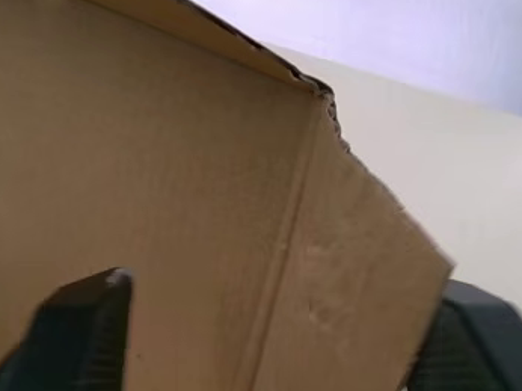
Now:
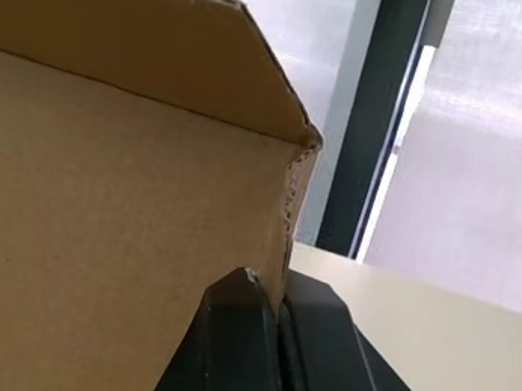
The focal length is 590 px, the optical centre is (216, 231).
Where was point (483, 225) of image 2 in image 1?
out of view
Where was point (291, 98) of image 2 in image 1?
on the gripper
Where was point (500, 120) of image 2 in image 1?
out of view
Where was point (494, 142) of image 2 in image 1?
out of view
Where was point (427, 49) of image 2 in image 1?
out of view
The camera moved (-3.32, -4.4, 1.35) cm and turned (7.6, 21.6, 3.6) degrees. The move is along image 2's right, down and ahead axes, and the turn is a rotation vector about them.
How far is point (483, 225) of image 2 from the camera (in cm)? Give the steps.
In image 1: out of view, so can't triangulate
Depth by eye ≈ 65.9 cm
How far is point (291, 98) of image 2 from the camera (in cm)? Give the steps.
In image 1: it moves with the camera, so can't triangulate
Depth by eye ≈ 9.2 cm
